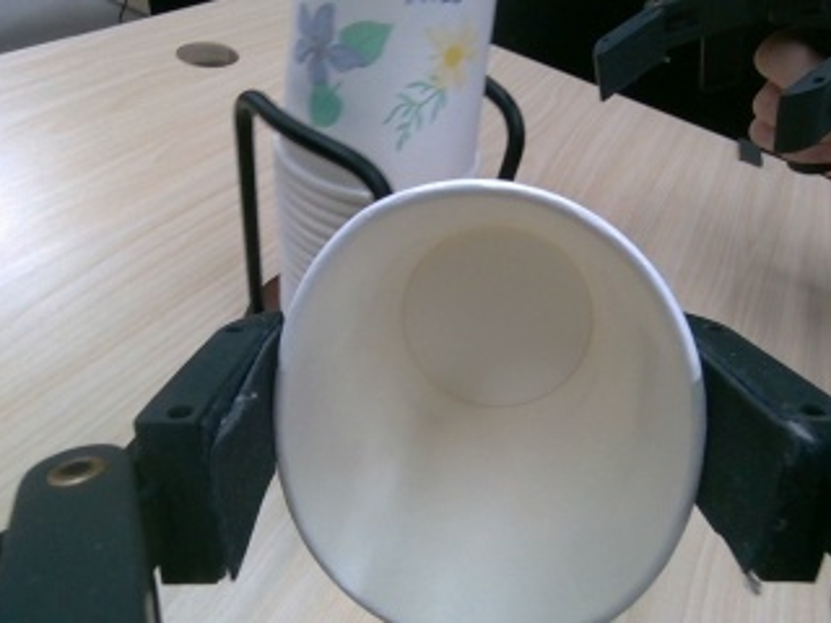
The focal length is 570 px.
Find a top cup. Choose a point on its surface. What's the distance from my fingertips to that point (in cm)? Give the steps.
Where the fingertips would meet: pixel (461, 349), depth ~ 11.4 cm
Top cup: pixel (388, 55), depth ~ 14.9 cm
Forward = object depth - fingertip depth = 14.9 - 11.4 = 3.5 cm
Right of the fingertips ~ -1.6 cm
Down from the fingertips ~ -7.5 cm
Straight-line distance = sqrt(forward**2 + right**2 + down**2) = sqrt(3.5**2 + (-1.6)**2 + (-7.5)**2) = 8.4 cm
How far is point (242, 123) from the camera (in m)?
0.186
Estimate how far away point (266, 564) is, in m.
0.201
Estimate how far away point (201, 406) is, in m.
0.068
